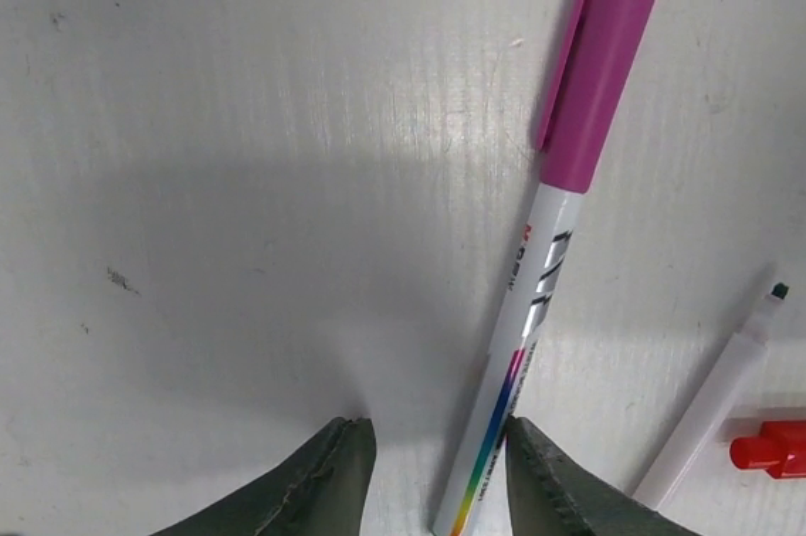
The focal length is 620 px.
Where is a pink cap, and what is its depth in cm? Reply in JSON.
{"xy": [605, 29], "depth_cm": 11.7}
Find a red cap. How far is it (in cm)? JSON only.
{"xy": [796, 447], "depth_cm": 16.5}
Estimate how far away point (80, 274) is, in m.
0.126
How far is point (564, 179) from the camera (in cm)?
12.7
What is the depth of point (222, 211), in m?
0.125
